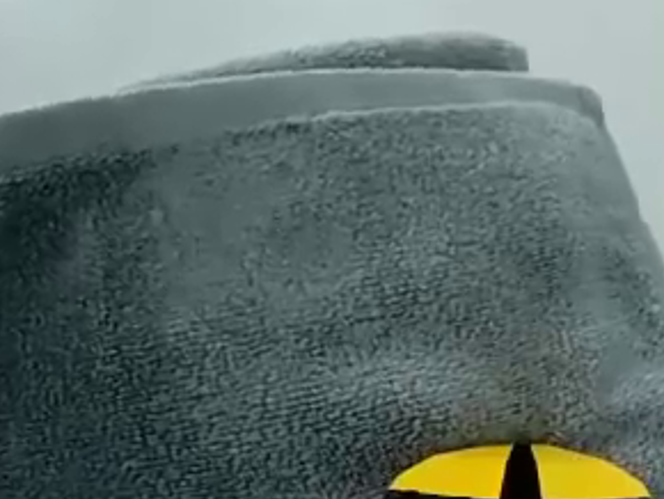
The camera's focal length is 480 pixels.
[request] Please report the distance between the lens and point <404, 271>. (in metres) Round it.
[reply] Approx. 0.11 metres
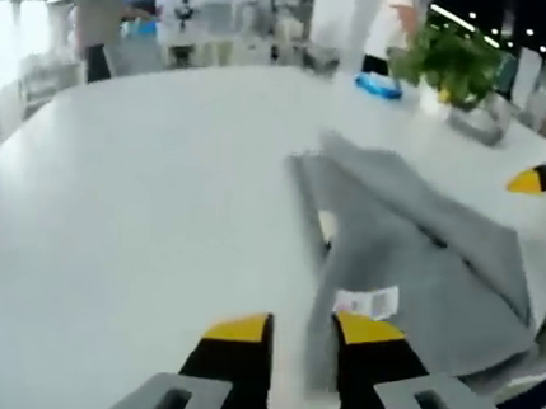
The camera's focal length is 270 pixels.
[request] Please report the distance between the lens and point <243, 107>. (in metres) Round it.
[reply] Approx. 0.57 metres
